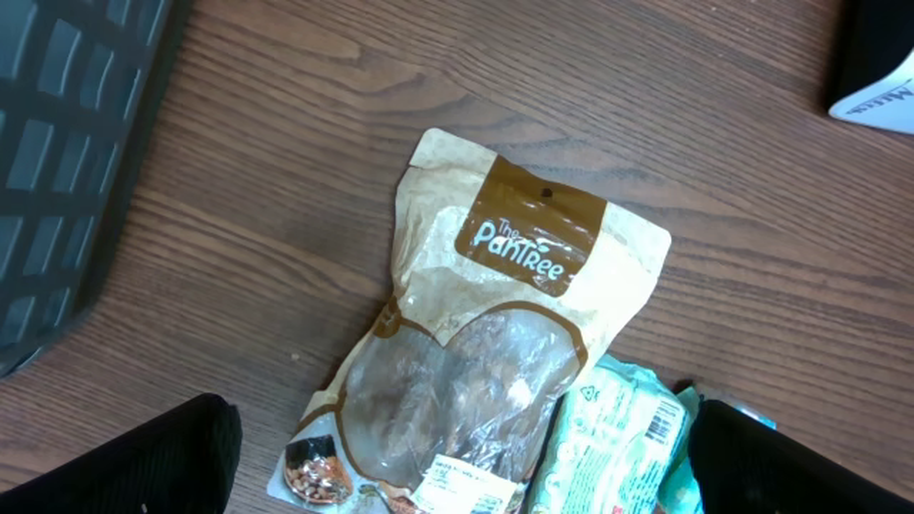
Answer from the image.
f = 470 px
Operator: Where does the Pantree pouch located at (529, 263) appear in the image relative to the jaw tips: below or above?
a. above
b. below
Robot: a. above
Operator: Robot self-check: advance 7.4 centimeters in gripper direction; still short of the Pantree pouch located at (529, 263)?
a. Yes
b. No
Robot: a. Yes
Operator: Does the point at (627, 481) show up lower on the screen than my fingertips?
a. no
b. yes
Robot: b. yes
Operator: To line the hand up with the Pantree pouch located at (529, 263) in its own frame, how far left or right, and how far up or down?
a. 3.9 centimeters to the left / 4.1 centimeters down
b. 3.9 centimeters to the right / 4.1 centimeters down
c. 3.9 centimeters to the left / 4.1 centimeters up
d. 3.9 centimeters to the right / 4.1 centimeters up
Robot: b. 3.9 centimeters to the right / 4.1 centimeters down
